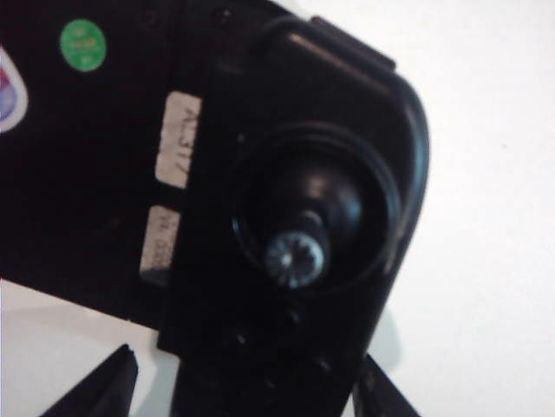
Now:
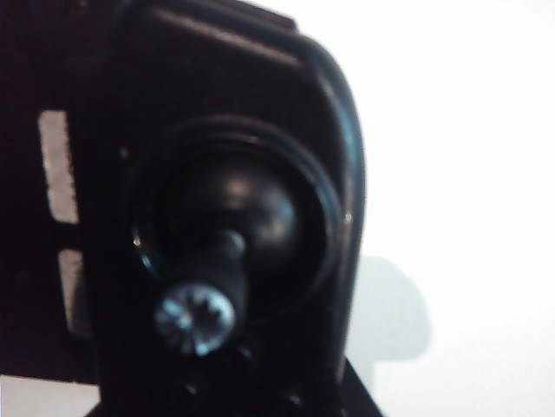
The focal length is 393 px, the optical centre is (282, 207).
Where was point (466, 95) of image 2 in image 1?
out of view
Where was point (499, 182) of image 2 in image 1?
out of view
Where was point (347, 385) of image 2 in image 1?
on the gripper
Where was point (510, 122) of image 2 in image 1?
out of view
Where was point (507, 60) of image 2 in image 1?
out of view
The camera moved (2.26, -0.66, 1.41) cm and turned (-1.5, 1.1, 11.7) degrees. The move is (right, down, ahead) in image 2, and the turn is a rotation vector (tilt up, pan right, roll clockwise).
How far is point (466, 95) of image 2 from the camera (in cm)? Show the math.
Match in image 1: out of view, so can't triangulate
Depth ≈ 8.8 cm
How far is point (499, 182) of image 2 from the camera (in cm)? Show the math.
Match in image 1: out of view, so can't triangulate
Depth ≈ 9.6 cm
